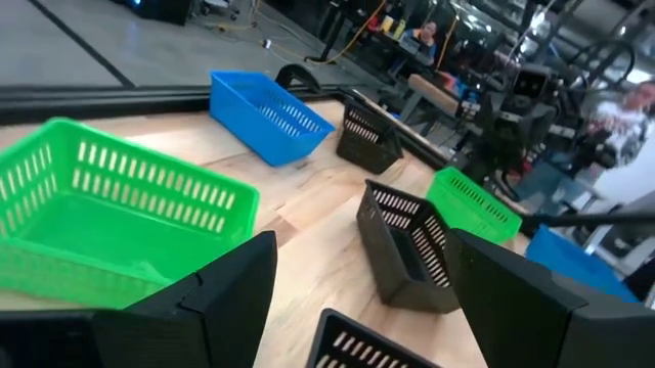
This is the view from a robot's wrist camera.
What's the remaining forward stroke to the black basket located at (369, 143)?
[A] 41 centimetres [B] 72 centimetres

A

Compared with the jaws, is the black basket located at (369, 143) on the left or the right?
[A] left [B] right

B

